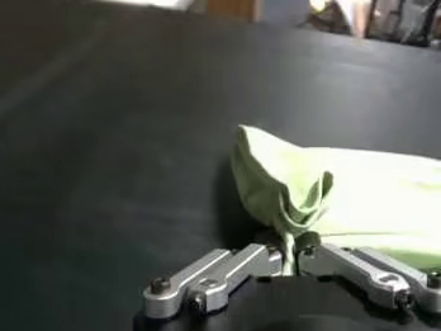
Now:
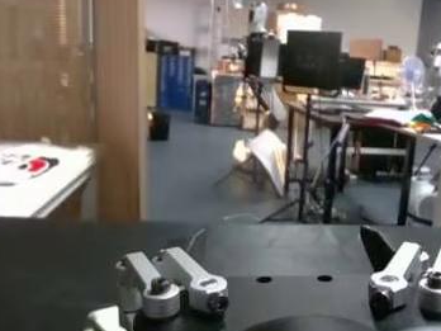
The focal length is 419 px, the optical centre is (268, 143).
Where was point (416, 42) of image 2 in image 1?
out of view
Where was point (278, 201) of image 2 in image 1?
hidden
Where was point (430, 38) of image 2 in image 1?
out of view
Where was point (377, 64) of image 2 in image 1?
out of view
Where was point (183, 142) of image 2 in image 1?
out of view
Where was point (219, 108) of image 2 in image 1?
out of view
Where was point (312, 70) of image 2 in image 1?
out of view
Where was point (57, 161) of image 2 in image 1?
out of view
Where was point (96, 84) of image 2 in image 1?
out of view
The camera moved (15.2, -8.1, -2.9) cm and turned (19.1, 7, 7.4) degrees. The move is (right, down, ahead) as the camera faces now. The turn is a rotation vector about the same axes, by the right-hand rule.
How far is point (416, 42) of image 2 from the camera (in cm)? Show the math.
In image 1: out of view, so can't triangulate
Depth ≈ 709.3 cm
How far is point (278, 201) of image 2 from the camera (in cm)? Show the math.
In image 1: hidden, so can't triangulate
Depth ≈ 318.4 cm
